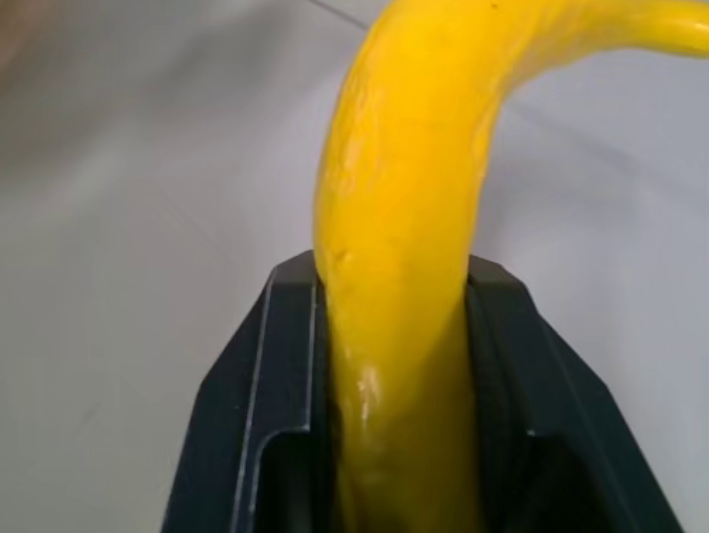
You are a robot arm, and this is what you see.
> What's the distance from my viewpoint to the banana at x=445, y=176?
It's about 7 cm away.
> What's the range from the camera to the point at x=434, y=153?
Roughly 7 cm from the viewpoint.
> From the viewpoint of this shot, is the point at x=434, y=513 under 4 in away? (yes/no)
Yes
